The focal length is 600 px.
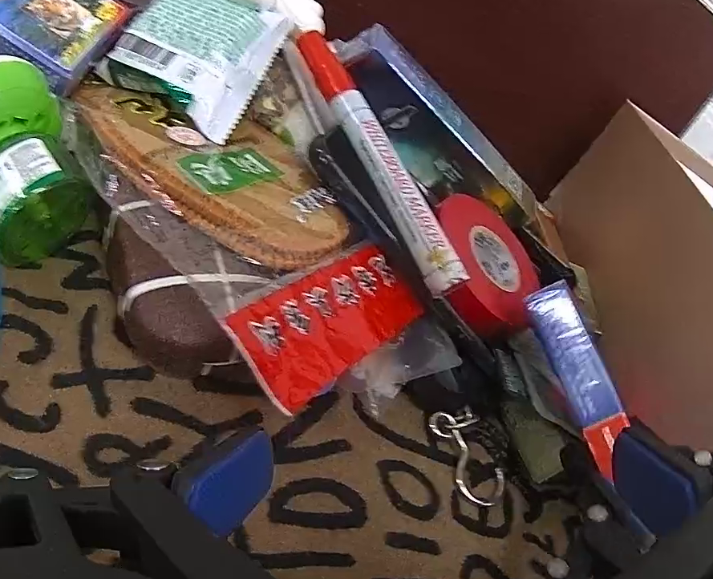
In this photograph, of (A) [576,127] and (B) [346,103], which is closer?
(B) [346,103]

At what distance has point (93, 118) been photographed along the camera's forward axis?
0.753 feet

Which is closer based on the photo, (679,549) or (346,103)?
(679,549)

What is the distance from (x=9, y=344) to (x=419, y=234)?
0.539 feet

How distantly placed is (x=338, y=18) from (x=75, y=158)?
0.29 metres

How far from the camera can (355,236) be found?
252mm

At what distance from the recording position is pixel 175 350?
7.67 inches

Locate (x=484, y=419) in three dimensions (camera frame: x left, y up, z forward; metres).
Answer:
(-0.059, -0.061, 0.271)

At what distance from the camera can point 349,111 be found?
0.836ft

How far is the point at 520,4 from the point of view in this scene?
412mm

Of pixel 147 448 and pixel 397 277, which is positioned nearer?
pixel 147 448

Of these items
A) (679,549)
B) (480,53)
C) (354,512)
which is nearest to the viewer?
(679,549)

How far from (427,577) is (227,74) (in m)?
0.22

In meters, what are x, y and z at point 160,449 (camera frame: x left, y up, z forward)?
(0.066, -0.052, 0.185)

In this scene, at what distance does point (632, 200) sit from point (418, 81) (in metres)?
0.17

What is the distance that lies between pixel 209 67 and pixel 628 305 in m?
0.26

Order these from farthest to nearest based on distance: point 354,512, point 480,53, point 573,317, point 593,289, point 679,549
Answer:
point 480,53, point 593,289, point 573,317, point 354,512, point 679,549

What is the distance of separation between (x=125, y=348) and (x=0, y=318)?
0.05 m

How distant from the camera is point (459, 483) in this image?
238mm

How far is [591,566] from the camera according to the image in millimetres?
174

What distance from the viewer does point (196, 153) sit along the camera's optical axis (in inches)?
8.97

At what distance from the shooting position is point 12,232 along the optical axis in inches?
7.67

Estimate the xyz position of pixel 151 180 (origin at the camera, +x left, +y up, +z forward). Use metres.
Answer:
(0.078, 0.041, 0.214)
